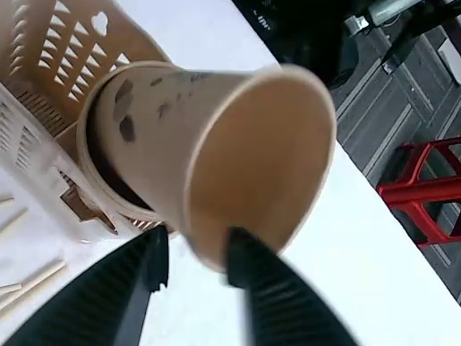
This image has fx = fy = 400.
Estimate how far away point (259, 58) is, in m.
0.448
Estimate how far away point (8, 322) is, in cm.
29.7
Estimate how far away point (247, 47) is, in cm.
44.3
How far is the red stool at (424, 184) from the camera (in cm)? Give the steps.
Real size ≈ 44.8 cm
Edges: (424, 143), (424, 245)
Apparent size = 245 - 143 = 102 px
Depth = focal length * real size / apparent size = 400 * 44.8 / 102 = 175.7 cm
